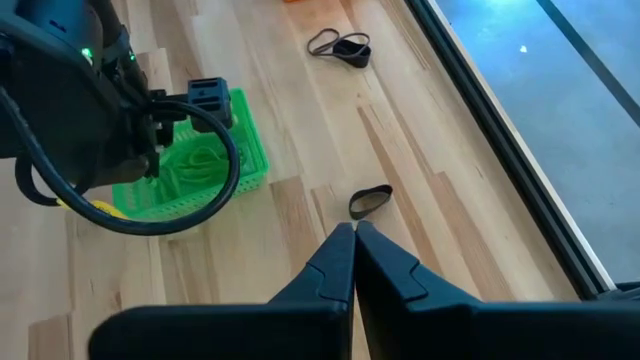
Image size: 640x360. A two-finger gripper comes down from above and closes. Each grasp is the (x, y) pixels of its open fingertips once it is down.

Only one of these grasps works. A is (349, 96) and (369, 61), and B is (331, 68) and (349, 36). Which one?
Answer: B

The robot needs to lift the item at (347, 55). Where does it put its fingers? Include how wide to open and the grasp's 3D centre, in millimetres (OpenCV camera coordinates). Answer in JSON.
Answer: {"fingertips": [[333, 74], [372, 41]], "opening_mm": 81, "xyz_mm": [37, -169, 446]}

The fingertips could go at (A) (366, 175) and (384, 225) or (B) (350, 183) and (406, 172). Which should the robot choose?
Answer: A

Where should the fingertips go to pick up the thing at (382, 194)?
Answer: [[363, 184], [376, 221]]

